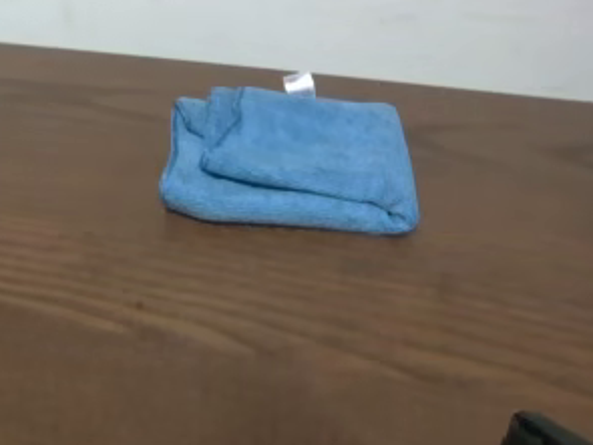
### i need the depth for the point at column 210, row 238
15.5 inches

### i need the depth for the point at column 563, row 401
12.7 inches

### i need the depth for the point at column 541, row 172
19.6 inches

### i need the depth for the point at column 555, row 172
19.7 inches

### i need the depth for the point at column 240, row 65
25.2 inches

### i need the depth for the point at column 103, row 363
11.9 inches

